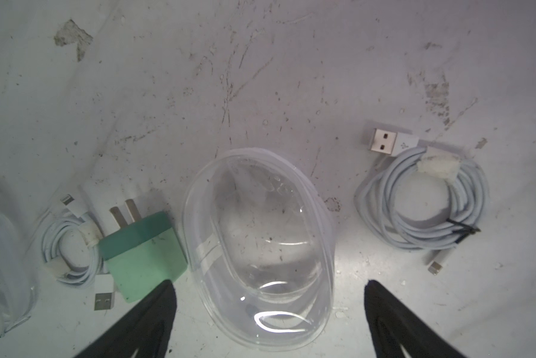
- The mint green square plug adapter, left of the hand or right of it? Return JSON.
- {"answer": "left"}
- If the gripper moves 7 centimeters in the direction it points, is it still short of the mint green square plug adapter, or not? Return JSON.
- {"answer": false}
